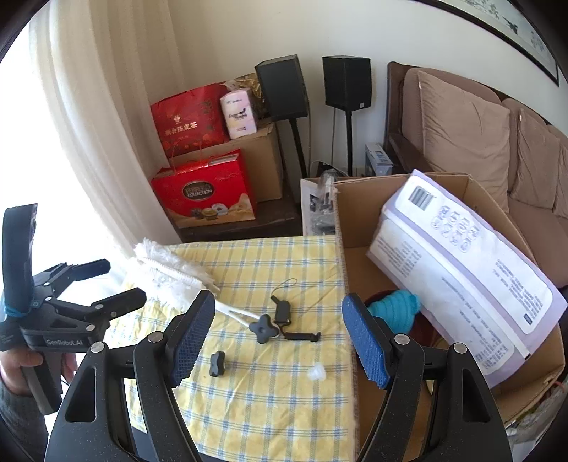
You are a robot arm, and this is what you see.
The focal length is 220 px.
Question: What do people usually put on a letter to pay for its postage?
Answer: A stamp

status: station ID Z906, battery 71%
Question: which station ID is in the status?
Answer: Z906

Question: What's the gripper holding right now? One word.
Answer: Nothing

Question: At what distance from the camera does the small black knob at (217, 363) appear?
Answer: Estimated at 10 inches.

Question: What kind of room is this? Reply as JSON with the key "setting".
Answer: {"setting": "living room"}

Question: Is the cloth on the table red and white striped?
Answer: No, it's yellow and white checked.

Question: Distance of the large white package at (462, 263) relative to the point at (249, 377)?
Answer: Estimated: 12 inches.

